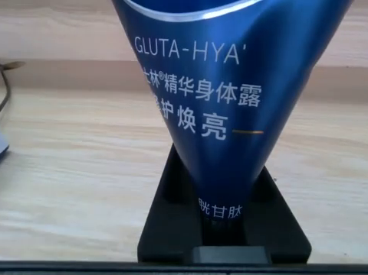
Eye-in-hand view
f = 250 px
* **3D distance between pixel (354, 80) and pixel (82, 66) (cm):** 46.8
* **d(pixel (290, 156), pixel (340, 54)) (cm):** 25.3
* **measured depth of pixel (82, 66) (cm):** 48.6
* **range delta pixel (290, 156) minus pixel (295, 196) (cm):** 3.7
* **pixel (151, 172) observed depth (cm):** 25.8
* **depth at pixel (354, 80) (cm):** 37.4
